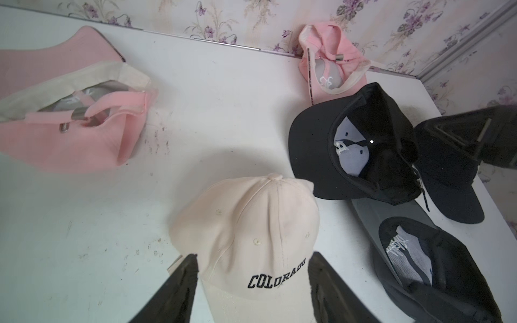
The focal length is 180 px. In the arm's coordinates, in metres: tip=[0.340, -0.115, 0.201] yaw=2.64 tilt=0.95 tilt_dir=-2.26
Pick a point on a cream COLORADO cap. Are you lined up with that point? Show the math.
Cream COLORADO cap: at (252, 218)
Going straight down, the gripper lands at: (225, 258)
Error right in the image: about 0.023 m
Error up in the image: about 0.038 m
Image right, in the arm's axes = (cos(yaw), sin(yaw)) = (cos(2.64), sin(2.64)) = (-0.877, 0.481)
Image up, in the arm's axes = (-sin(yaw), cos(yaw)) = (-0.481, -0.877)
Move = error right * image right + error up * image up = 0.023 * (-0.877, 0.481) + 0.038 * (-0.481, -0.877) = (-0.038, -0.022) m
New position = tip + move = (0.340, -0.115) + (-0.038, -0.022) = (0.302, -0.137) m
Distance to move = sqrt((-0.038)^2 + (-0.022)^2) = 0.044 m
Lined up (within 0.02 m)? 0.044 >= 0.02, so no
